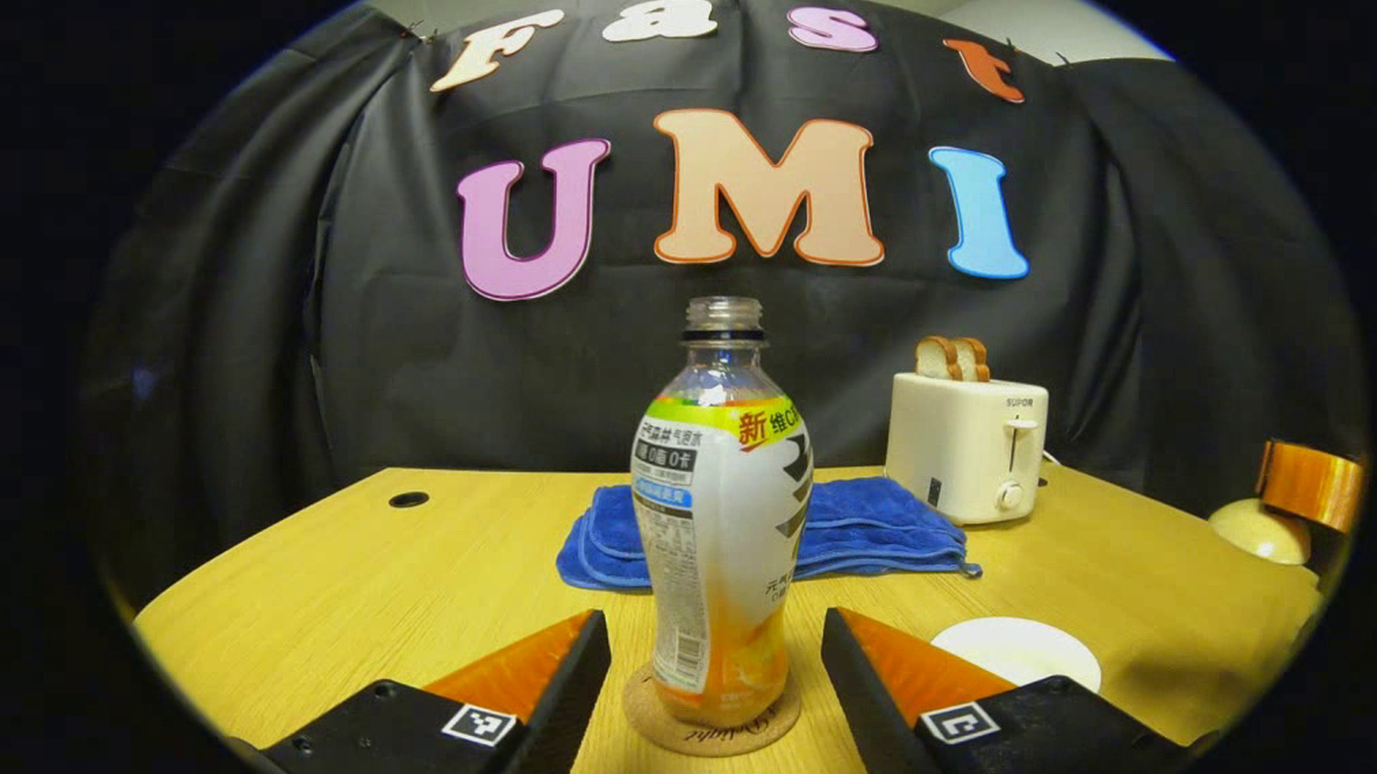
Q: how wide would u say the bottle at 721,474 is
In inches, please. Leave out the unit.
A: 2.0
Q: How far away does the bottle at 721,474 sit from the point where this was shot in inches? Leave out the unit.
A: 4.5
